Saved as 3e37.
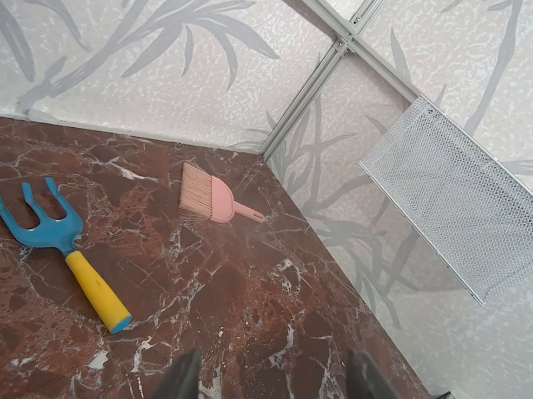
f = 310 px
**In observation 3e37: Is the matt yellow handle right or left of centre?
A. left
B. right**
A. left

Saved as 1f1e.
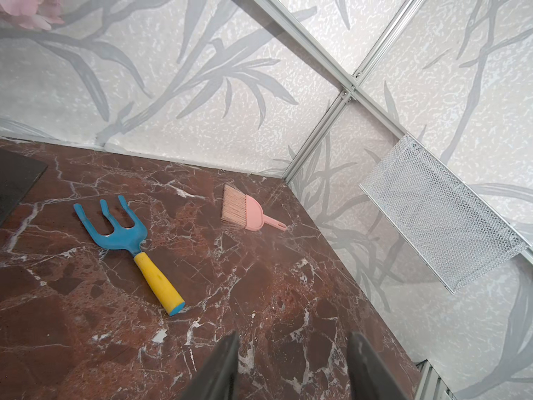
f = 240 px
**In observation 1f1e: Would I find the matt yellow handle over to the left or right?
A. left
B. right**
A. left

